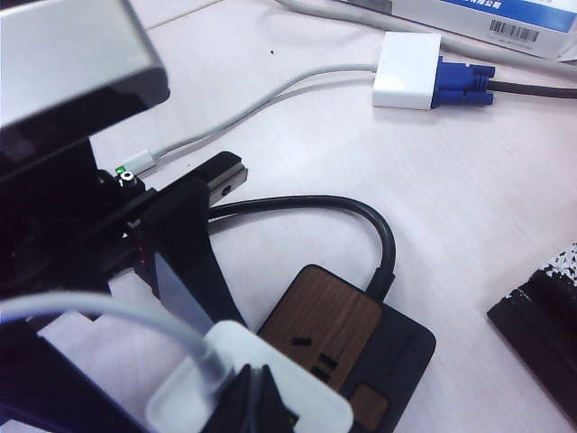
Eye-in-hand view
(1) One statement says the blue plug is right of the image centre; another says it is left. Which should be rejected, the second or the first?
Solution: the second
(2) If the blue plug must end up exactly halfway across the photo, which way does it travel, right or left?
Solution: left
